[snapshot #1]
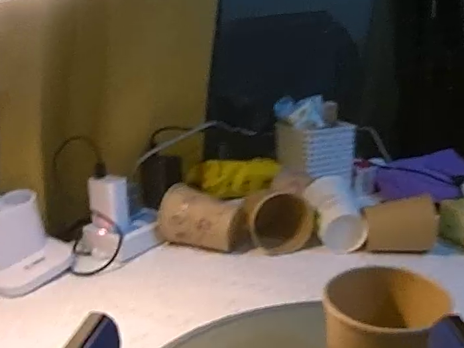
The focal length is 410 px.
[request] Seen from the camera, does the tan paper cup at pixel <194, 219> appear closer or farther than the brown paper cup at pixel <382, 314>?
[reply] Farther
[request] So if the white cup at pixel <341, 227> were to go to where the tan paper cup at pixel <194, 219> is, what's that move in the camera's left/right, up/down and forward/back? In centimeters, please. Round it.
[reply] Left: 16 centimetres, up: 1 centimetre, back: 0 centimetres
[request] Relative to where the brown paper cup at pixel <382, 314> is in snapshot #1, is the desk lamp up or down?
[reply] Up
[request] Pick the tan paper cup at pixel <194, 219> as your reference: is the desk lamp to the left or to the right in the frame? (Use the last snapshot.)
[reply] Left
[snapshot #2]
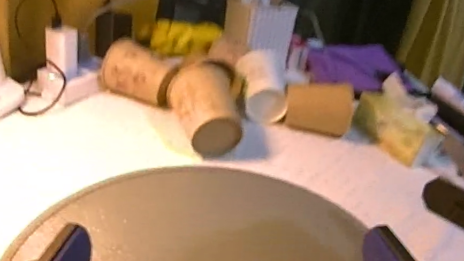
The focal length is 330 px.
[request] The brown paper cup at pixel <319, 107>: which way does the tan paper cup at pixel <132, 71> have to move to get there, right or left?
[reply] Right
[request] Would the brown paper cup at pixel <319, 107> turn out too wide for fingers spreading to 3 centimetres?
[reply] Yes
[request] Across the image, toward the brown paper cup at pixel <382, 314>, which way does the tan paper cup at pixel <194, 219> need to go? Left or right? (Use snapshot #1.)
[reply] Right
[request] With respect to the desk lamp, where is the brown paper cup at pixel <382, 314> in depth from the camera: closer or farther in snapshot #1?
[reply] Closer
